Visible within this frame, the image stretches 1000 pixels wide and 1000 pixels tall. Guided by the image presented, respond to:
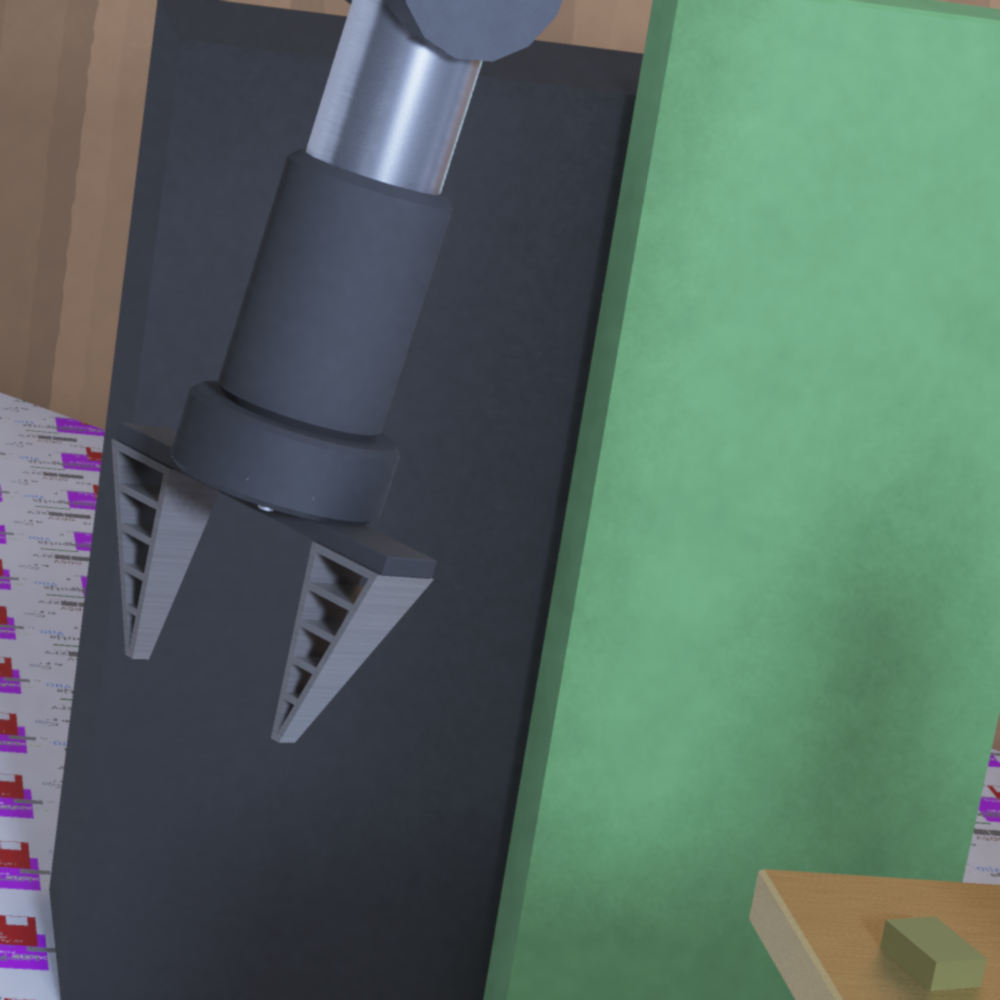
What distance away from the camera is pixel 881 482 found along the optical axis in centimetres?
275.4

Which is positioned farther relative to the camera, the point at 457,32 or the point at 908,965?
the point at 908,965

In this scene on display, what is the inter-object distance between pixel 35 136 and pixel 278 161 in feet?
6.71

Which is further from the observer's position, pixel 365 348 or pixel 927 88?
pixel 927 88

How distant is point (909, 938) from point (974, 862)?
2262 millimetres

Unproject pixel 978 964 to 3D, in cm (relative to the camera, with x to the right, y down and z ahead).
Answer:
(21.1, 20.5, 136.6)

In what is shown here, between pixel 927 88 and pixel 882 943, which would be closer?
pixel 882 943

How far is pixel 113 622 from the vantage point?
2.80 meters

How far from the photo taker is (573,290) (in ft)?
9.12

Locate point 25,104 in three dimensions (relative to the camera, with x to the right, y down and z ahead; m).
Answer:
(-0.712, -0.594, 4.657)

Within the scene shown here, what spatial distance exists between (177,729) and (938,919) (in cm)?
152.8

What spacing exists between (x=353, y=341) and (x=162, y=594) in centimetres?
11.6

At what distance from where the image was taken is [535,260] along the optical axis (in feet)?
9.06

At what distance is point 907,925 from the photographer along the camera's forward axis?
1.39 meters

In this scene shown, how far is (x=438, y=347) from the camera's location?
9.097 ft

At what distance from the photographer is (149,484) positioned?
99.1cm

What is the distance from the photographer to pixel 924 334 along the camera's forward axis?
2716mm
